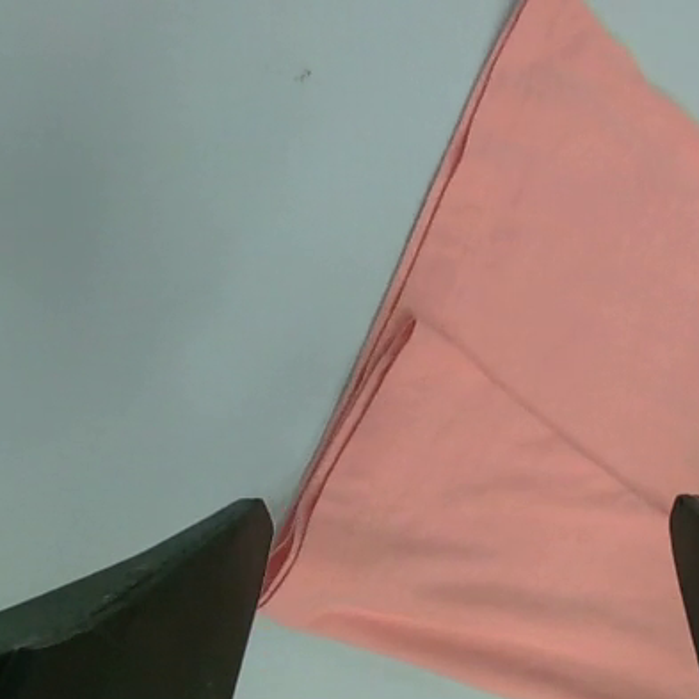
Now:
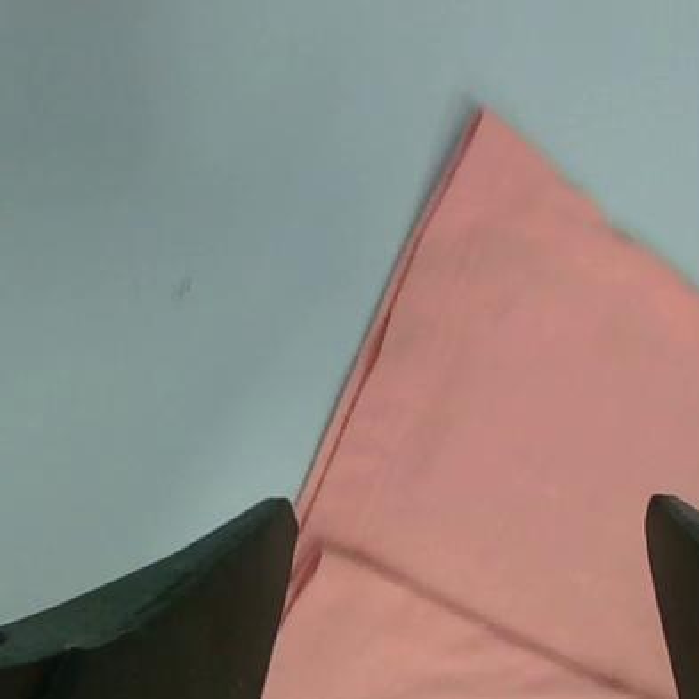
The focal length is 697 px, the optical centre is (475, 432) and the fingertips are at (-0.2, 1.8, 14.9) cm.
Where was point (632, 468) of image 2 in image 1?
[673, 302]
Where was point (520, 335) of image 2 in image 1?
[575, 164]
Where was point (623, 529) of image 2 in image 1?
[667, 358]
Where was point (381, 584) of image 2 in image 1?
[465, 365]
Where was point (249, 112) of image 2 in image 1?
out of view
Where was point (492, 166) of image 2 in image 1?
[550, 15]
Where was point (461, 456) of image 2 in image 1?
[529, 263]
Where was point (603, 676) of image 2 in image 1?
[655, 503]
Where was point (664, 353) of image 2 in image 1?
[696, 203]
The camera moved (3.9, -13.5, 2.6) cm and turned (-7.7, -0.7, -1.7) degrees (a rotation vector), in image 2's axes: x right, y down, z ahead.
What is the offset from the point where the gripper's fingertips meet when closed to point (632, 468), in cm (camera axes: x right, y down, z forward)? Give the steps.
Match in image 1: (673, 302)
Lens distortion: small
Without the rotation = (673, 302) rotated by (7.7, 0.7, 1.7) degrees = (695, 208)
Shift in y = 208 - 468 = -260 px
Pixels from centre = 208 - 432 = -224 px
Depth = (focal length · move down - pixels from centre · move ahead) / shift = (697 · (-13.5) - (-224) · 2.6) / (-260) = (-9409.5 - (-582.4)) / (-260) = -8827.1 / (-260) = 34.0 cm
Right of the camera = (x - centre x) · depth / focal length = (632 - 475) · 34.0 / 697 = 7.7 cm
Down from the camera = (y - centre y) · depth / focal length = (468 - 432) · 34.0 / 697 = 1.8 cm
From the fingertips = (right, down, depth) - fingertips = (7.7, 1.8, 34.0) - (-0.2, 1.8, 14.9) = (7.9, 0.0, 19.1) cm
Between the fingers? no
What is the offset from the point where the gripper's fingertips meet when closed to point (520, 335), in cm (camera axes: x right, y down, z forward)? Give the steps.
Match in image 1: (575, 164)
Lens distortion: small
Without the rotation = (575, 164) rotated by (7.7, 0.7, 1.7) degrees = (600, 53)
Shift in y = 53 - 335 = -282 px
Pixels from centre = 53 - 432 = -379 px
Depth = (focal length · move down - pixels from centre · move ahead) / shift = (697 · (-13.5) - (-379) · 2.6) / (-282) = (-9409.5 - (-985.4)) / (-282) = -8424.1 / (-282) = 29.9 cm
Right of the camera = (x - centre x) · depth / focal length = (520 - 475) · 29.9 / 697 = 1.9 cm
Down from the camera = (y - centre y) · depth / focal length = (335 - 432) · 29.9 / 697 = -4.2 cm
From the fingertips = (right, down, depth) - fingertips = (1.9, -4.2, 29.9) - (-0.2, 1.8, 14.9) = (2.1, -6.0, 15.0) cm
Between the fingers? no
